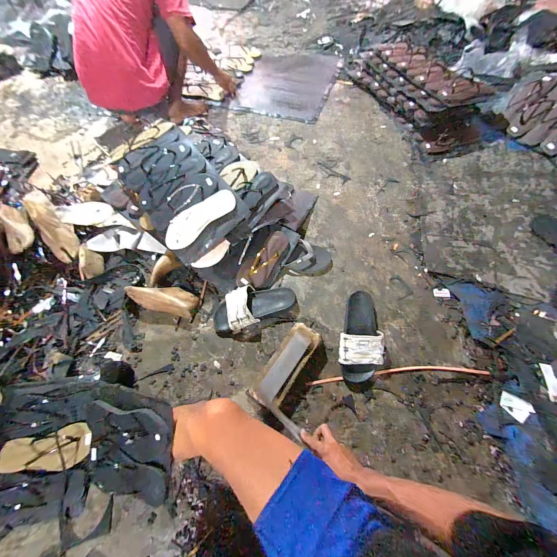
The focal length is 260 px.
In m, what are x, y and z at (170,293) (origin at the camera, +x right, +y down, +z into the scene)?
(-0.334, 0.046, 0.795)

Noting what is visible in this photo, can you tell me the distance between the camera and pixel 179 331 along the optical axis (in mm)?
797

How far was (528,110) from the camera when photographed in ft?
3.409

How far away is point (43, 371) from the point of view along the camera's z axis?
72.3cm

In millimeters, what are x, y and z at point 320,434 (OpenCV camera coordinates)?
(92, 343, 562)

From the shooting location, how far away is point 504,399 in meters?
0.642

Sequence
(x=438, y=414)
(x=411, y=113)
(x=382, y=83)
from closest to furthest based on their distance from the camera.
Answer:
(x=438, y=414) < (x=411, y=113) < (x=382, y=83)

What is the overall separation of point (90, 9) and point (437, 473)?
1.794m

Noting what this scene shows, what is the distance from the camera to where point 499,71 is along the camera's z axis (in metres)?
1.345

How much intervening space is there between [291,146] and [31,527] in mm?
1446

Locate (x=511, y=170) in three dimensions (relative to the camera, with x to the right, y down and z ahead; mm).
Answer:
(933, -432, 1027)

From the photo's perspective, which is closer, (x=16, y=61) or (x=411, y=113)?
(x=411, y=113)

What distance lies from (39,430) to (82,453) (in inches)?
5.06

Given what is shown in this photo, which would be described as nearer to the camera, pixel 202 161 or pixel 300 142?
pixel 202 161

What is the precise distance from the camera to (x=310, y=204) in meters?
1.000

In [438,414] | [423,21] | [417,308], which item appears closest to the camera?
[438,414]

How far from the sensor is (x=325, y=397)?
0.692m

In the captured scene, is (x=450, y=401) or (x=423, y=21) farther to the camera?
(x=423, y=21)

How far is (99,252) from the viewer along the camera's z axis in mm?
875

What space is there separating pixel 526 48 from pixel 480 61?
306 mm

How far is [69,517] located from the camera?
23.03 inches

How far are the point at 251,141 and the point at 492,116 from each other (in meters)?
1.081

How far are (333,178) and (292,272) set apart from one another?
48.7 centimetres
